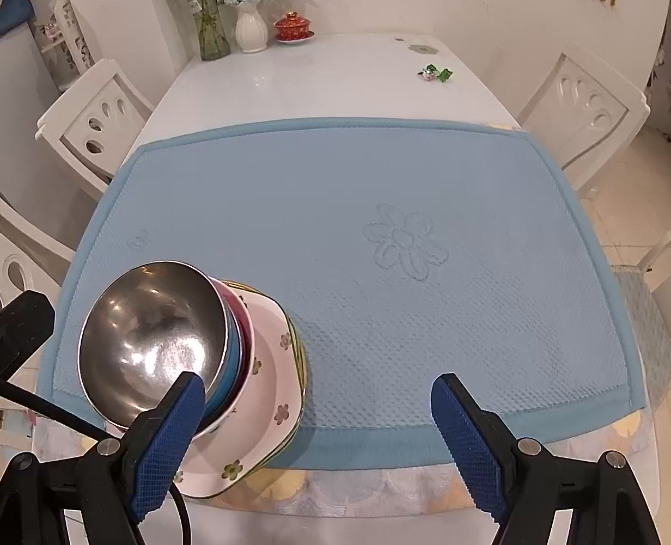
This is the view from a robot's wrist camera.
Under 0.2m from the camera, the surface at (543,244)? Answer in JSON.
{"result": false}

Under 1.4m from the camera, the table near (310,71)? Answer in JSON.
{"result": true}

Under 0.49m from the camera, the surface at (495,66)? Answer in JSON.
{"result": false}

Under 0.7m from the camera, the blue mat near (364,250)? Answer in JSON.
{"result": true}

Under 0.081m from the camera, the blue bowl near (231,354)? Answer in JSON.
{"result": false}

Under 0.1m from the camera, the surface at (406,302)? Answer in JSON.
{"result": false}

